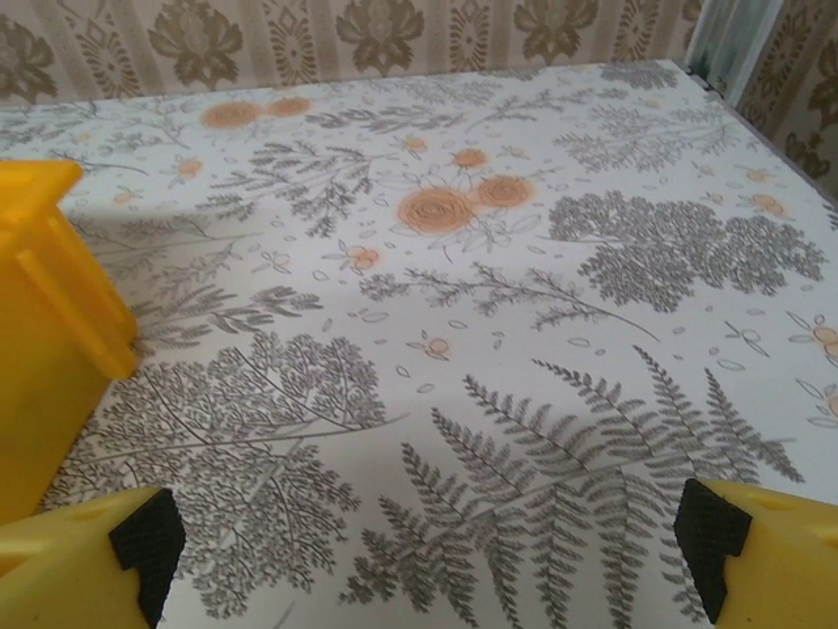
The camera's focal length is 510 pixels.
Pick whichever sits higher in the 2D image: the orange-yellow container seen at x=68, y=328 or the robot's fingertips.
the orange-yellow container seen at x=68, y=328
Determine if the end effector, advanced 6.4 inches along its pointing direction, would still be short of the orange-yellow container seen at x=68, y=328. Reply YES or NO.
NO
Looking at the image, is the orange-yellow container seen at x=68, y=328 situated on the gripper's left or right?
left
